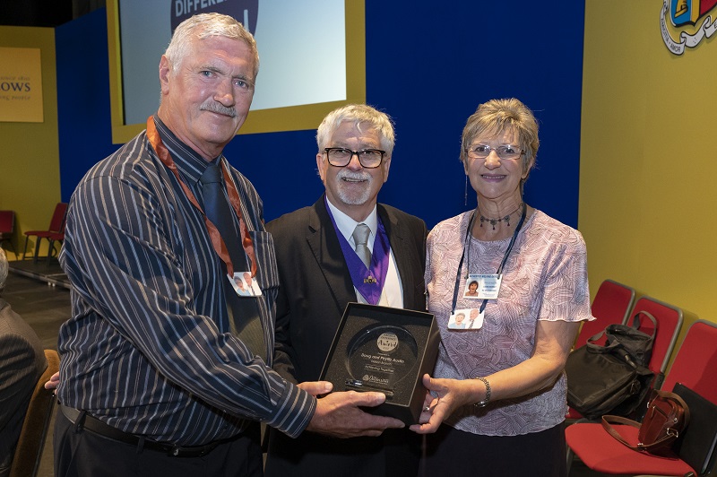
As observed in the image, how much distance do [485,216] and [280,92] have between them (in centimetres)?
409

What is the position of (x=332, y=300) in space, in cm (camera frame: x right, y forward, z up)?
(-8, 196, -19)

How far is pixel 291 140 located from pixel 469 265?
4.04 metres

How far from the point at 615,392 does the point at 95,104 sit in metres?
9.69

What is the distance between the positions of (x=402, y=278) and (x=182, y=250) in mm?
807

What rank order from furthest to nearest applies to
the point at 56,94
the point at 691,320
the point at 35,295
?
the point at 56,94 > the point at 35,295 > the point at 691,320

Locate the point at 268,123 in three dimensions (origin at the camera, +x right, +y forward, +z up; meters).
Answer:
(-0.85, 6.03, 1.09)

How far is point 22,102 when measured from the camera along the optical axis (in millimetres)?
11875

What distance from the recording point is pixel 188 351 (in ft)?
4.65

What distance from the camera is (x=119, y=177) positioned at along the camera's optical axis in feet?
4.71

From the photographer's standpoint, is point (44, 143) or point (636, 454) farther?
point (44, 143)

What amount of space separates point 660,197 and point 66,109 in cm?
1083

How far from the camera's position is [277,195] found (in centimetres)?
617

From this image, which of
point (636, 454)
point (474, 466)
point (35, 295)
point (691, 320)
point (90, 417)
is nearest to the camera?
point (90, 417)

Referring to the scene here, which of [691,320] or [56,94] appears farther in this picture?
[56,94]

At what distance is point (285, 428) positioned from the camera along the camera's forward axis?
4.98ft

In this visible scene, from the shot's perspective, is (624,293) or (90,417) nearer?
(90,417)

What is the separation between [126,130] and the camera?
8422 millimetres

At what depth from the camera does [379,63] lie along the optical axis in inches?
190

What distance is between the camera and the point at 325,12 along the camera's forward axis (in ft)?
17.1

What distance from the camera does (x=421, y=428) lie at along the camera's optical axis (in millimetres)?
1642

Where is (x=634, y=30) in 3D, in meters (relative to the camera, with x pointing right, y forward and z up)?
(1.55, 3.58, 1.17)

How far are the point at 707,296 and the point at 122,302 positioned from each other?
2.87m
